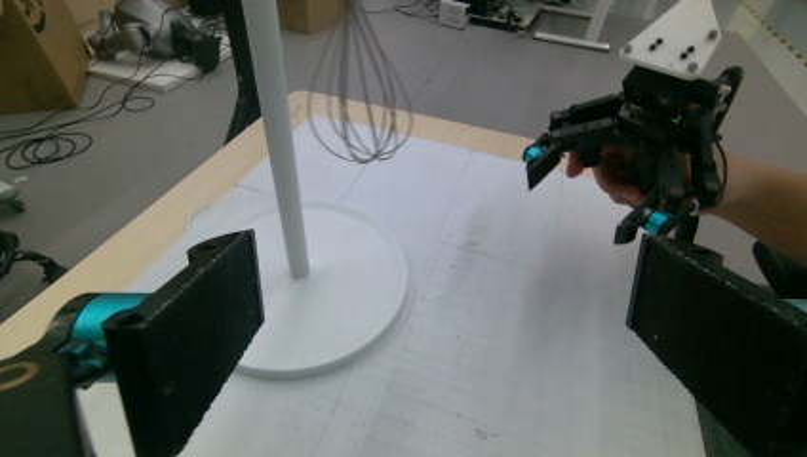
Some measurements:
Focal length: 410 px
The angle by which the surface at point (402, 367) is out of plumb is 90 deg.
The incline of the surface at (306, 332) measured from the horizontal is 1 deg.
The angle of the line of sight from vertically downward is 47 deg.
